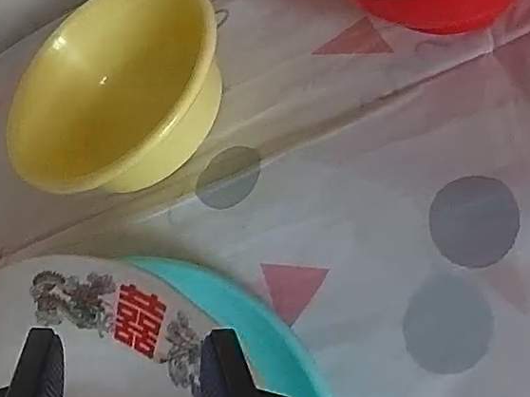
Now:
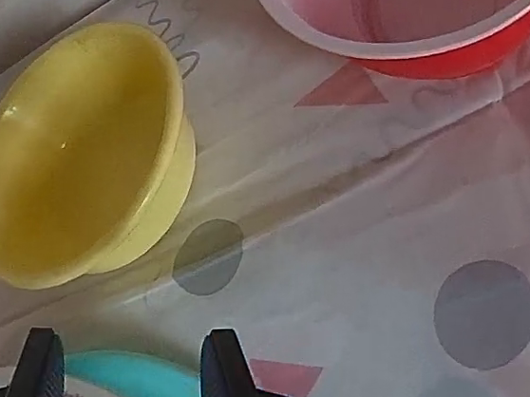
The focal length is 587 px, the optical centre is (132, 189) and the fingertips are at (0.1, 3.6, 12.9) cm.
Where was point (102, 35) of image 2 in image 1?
out of view
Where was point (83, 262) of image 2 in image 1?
[117, 171]
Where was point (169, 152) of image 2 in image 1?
[199, 84]
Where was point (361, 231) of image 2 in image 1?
[366, 152]
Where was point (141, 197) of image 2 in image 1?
[171, 118]
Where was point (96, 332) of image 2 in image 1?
[122, 243]
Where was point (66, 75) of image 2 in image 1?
[109, 18]
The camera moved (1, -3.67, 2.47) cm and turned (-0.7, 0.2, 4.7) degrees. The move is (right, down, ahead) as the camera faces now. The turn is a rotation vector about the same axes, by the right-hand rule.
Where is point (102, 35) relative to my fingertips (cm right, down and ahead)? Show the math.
Match in image 1: out of view, so can't triangulate
Depth ≈ 24.4 cm
Right of the camera ≈ -1.3 cm
Down from the camera ≈ -6.6 cm
From the fingertips = (right, down, depth) − fingertips = (-1.3, -6.6, 24.4) − (0.1, 3.6, 12.9) = (-1.4, -10.2, 11.5) cm
Is that point where the fingertips would close? no
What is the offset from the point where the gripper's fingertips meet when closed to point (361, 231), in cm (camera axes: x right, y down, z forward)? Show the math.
Match in image 1: (366, 152)
Lens distortion: large, but it has little effect on this depth
Corrected for the turn = (366, 152) rotated by (0.7, -0.2, -4.7) degrees = (360, 126)
Disparity in y = 126 − 231 = -105 px
Pixels from centre = 126 − 189 = -63 px
Depth = (focal length × move down − pixels from centre × move ahead) / disparity = (587 × (-3.67) − (-63) × 2.47) / (-105) = (-2154.29 − (-155.61)) / (-105) = -1998.68 / (-105) = 19.0 cm
Right of the camera ≈ 7.8 cm
Down from the camera ≈ 1.4 cm
From the fingertips = (right, down, depth) − fingertips = (7.8, 1.4, 19.0) − (0.1, 3.6, 12.9) = (7.7, -2.2, 6.1) cm
Is that point where the fingertips would close? no
